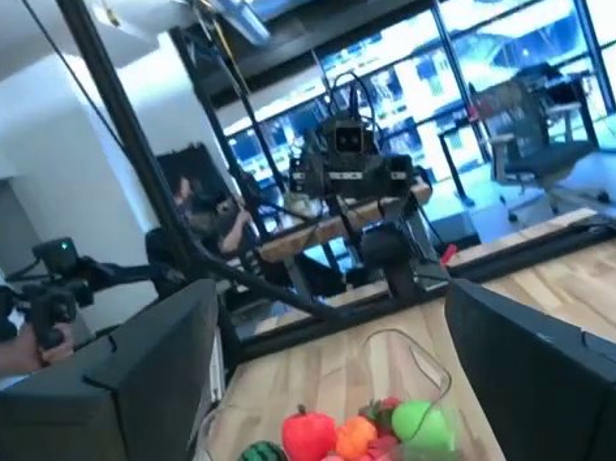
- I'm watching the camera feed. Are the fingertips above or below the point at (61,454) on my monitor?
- above
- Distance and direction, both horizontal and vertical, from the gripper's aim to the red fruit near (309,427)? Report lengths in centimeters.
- left 0.4 centimeters and down 30.0 centimeters
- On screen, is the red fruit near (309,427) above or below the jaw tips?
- below
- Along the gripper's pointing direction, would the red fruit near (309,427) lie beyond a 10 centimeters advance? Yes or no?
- yes
